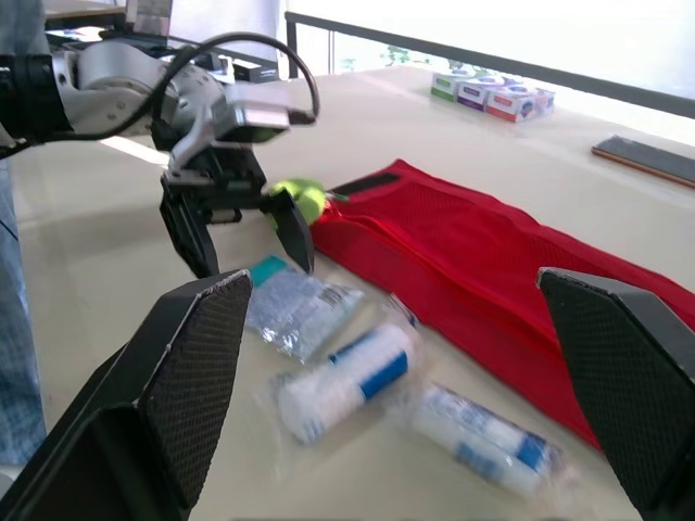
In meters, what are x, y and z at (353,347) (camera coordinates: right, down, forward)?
(0.002, 0.049, 0.242)

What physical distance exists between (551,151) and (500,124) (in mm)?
104

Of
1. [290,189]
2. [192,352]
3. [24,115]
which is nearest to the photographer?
[192,352]

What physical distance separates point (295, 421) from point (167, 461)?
0.164 metres

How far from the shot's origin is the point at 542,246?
34.2 cm

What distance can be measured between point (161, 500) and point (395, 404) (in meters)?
0.186

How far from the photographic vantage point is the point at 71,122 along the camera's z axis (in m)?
0.293

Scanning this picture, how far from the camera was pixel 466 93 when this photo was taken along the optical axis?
0.677 metres

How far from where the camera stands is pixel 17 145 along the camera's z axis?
30.6cm

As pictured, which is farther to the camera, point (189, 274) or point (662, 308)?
point (189, 274)

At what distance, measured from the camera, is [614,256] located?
337 mm

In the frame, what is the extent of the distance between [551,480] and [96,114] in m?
0.354

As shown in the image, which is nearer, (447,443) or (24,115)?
(447,443)

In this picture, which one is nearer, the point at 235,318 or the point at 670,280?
the point at 235,318

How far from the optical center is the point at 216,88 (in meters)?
0.302

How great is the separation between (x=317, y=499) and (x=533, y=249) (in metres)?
0.250

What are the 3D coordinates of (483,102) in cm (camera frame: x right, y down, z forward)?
(20.9, -25.0, 65.8)

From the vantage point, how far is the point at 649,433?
2.55 inches

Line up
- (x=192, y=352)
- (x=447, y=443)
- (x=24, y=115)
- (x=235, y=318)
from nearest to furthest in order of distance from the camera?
(x=192, y=352)
(x=235, y=318)
(x=447, y=443)
(x=24, y=115)

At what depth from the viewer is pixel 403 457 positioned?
0.688 ft

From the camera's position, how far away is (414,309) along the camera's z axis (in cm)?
28.9

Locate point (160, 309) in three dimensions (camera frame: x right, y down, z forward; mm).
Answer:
(-32, 8, 71)

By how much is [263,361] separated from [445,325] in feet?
0.389
